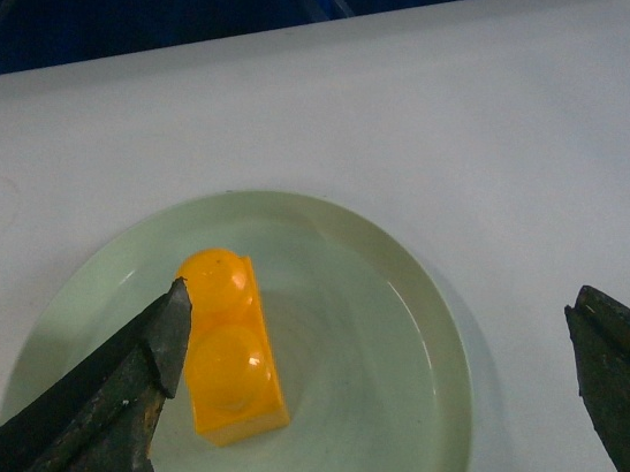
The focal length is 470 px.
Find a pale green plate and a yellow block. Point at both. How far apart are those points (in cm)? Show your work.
Pale green plate: at (418, 312), depth ~ 21.3 cm
Yellow block: at (228, 349), depth ~ 15.4 cm
Difference in the image plane ~ 7.3 cm
Depth difference = 21.3 - 15.4 = 5.9 cm
Straight-line distance = sqrt(difference in the image plane**2 + depth difference**2) = sqrt(7.3**2 + 5.9**2) = 9.4 cm
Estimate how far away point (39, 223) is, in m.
0.25
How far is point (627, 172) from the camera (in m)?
0.28
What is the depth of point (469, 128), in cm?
30.1
